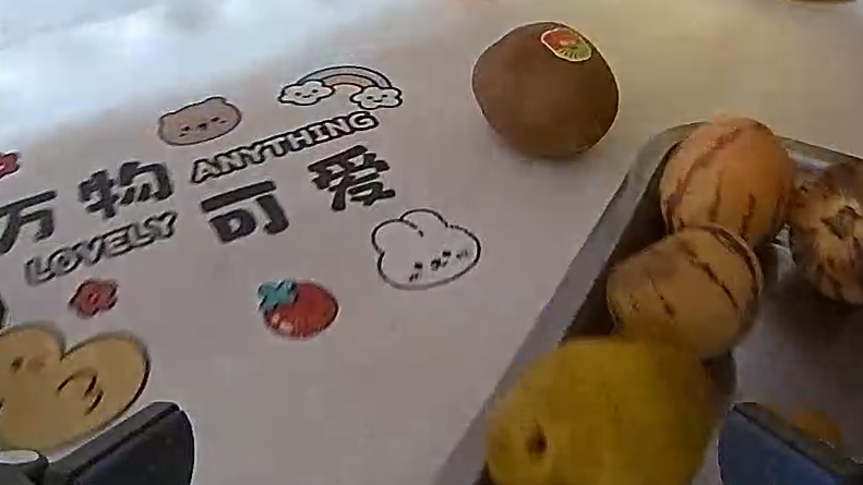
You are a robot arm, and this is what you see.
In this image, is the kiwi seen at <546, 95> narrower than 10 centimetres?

yes

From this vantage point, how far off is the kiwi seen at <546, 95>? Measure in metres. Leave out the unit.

0.324

